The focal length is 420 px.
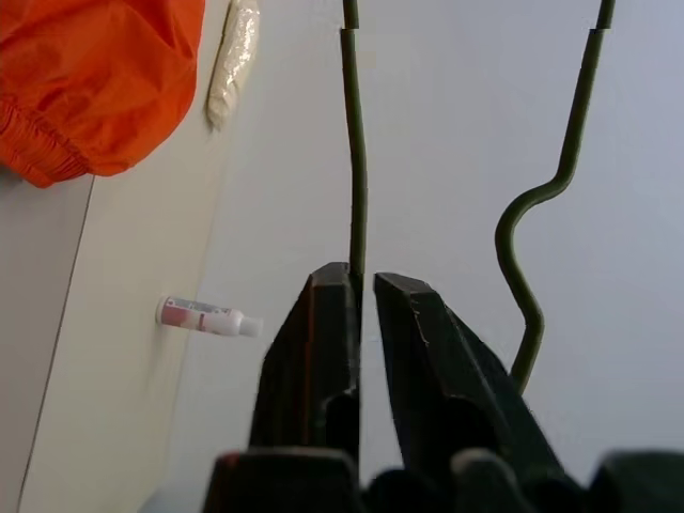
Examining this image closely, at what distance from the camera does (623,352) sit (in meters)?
0.617

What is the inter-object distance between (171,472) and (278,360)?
673 mm

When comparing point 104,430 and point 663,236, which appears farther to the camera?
point 663,236

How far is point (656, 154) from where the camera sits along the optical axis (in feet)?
2.045

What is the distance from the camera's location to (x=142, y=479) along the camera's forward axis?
1.780 feet

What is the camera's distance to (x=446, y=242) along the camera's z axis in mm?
626

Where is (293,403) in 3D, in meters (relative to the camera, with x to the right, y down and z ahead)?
(-0.006, 0.022, 0.063)

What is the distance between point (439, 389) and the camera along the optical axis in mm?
62

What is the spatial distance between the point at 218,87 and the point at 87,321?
0.313 metres

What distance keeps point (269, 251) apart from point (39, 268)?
384mm

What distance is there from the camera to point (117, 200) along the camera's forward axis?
32.5 cm

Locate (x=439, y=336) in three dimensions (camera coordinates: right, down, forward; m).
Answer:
(0.017, 0.013, 0.070)

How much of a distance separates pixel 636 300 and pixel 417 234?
13.37 inches

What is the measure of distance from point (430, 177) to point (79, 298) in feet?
1.584

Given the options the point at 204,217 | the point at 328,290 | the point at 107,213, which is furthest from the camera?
the point at 204,217

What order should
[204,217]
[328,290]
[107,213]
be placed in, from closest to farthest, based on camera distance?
[328,290] → [107,213] → [204,217]

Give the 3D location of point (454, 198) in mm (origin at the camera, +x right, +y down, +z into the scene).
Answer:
(175, -85, 628)

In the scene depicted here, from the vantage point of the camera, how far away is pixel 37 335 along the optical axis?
0.891 feet

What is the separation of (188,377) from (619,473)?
638mm

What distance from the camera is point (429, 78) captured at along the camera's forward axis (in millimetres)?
631

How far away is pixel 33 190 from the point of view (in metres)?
0.240

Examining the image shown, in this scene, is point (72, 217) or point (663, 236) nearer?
point (72, 217)
